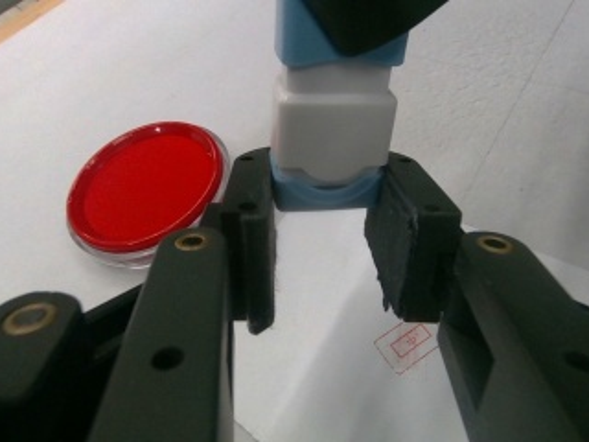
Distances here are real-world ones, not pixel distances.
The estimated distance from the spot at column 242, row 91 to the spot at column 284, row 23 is 159 mm.
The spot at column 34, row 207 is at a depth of 213 mm.
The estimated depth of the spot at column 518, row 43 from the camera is 215 mm.
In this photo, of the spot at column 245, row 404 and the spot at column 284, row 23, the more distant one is the spot at column 245, row 404.
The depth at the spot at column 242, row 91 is 236 mm.
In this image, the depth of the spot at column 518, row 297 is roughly 63 mm.
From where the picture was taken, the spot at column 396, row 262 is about 90 mm away.
